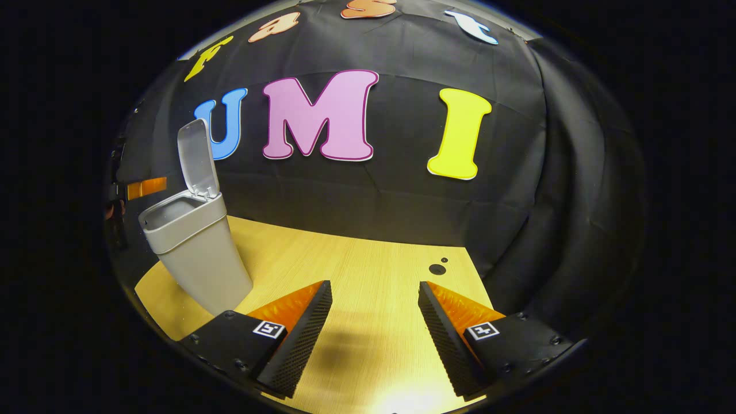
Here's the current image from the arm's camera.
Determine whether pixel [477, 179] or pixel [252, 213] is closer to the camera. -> pixel [477, 179]
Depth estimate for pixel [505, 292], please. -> roughly 57.2 cm
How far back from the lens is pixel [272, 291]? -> roughly 38.8 cm
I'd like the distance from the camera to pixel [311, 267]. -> roughly 50.7 cm
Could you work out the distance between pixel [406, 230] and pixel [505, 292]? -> roughly 58.7 cm
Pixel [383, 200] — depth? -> roughly 56.9 cm
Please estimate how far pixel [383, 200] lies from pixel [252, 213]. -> roughly 55.0 cm
